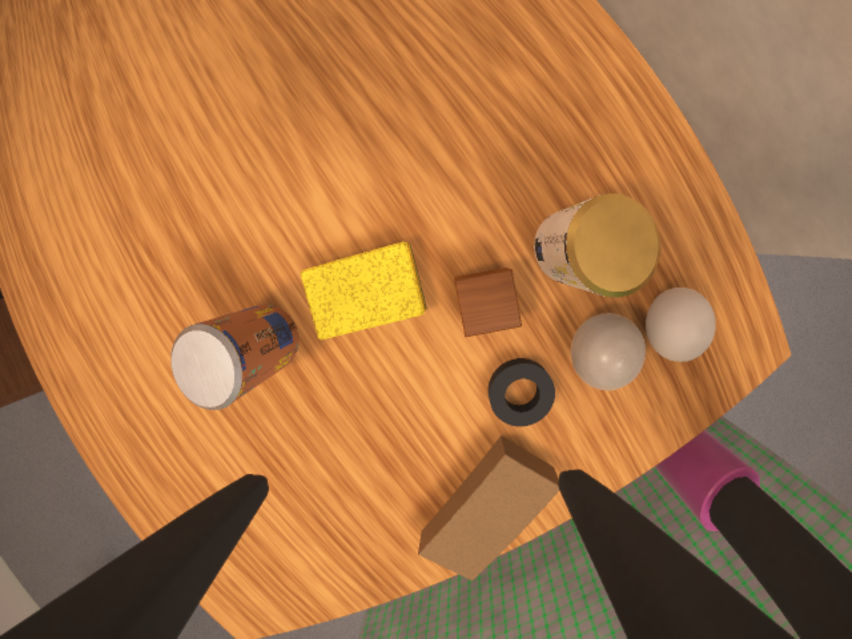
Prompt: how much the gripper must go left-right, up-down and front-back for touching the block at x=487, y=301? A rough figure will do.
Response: 5 cm to the right / 4 cm up / 22 cm forward.

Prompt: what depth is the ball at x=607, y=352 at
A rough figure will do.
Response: Roughly 31 cm.

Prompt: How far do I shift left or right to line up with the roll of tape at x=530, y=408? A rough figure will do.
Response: 9 cm to the right.

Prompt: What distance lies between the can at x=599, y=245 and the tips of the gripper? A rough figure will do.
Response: Roughly 19 cm.

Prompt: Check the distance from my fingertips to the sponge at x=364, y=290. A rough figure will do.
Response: Roughly 25 cm.

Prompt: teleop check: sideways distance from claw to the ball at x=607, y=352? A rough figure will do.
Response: 14 cm to the right.

